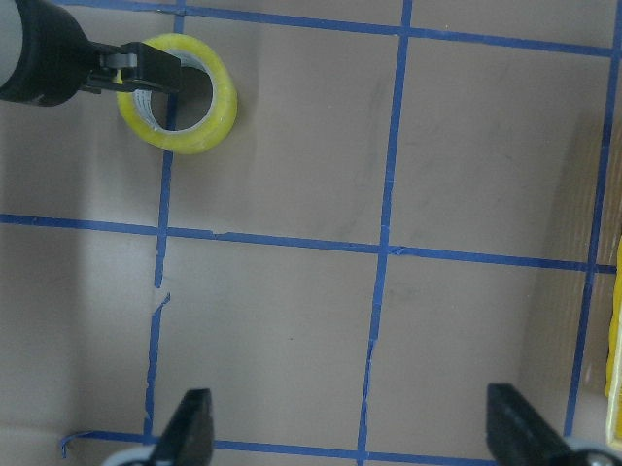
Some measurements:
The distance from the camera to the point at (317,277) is 49.9 cm.
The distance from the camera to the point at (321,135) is 48.8 cm.
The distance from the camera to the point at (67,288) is 49.5 cm.
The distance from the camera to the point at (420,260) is 50.0 cm.
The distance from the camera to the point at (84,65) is 32.8 cm.
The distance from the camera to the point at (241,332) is 50.2 cm.
